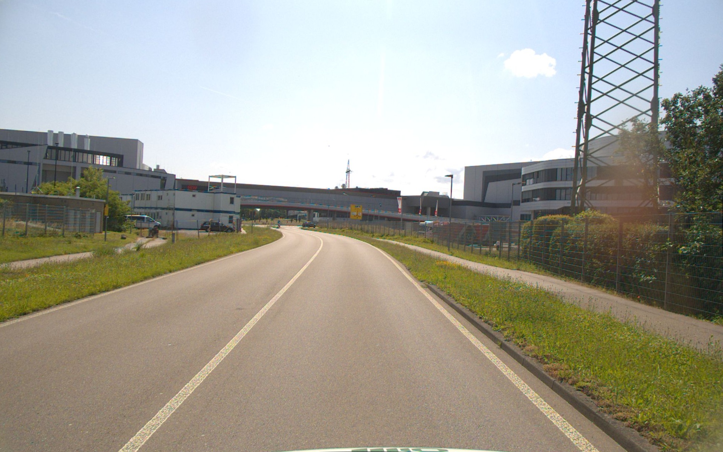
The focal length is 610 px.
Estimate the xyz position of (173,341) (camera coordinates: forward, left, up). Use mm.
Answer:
(7947, 2529, -1478)

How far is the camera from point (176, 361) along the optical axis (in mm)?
6725

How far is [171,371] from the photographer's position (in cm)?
630

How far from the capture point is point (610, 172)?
28.0 meters

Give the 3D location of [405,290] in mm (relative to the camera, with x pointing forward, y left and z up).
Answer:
(14430, -907, -1533)

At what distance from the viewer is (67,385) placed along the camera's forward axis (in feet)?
18.7

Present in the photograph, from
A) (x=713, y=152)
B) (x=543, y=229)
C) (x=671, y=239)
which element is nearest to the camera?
(x=671, y=239)

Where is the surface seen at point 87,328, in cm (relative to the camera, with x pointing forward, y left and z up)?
(863, 396, -144)

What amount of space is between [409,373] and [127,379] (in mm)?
2827

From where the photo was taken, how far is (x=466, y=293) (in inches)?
490

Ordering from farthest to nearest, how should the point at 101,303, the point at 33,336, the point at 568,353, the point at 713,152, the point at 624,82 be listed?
the point at 624,82 → the point at 713,152 → the point at 101,303 → the point at 33,336 → the point at 568,353

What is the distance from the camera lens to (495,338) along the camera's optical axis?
834 cm

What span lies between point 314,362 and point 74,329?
3.84 metres

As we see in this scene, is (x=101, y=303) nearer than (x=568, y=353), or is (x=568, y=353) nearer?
(x=568, y=353)

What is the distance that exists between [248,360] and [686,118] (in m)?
13.6

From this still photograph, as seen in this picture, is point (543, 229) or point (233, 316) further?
point (543, 229)

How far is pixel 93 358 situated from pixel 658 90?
3115 cm

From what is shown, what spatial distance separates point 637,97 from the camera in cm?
2846

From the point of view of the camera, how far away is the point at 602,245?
18.4 metres

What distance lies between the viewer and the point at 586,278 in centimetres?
1989

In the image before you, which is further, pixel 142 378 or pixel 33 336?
pixel 33 336

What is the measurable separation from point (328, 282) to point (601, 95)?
757 inches

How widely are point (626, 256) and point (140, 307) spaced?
492 inches
